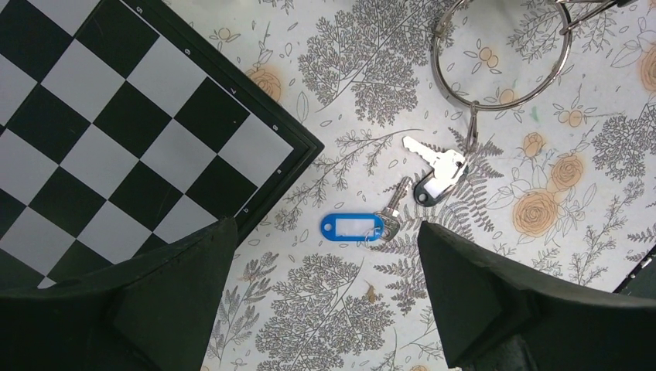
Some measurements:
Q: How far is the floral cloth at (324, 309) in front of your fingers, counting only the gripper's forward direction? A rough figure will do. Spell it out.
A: eighteen millimetres
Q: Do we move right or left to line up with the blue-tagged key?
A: right
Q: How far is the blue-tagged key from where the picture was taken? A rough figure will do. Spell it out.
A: two hundred fifty-eight millimetres
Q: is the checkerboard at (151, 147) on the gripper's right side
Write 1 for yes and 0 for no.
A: 0
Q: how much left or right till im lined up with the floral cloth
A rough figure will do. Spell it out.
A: two millimetres left
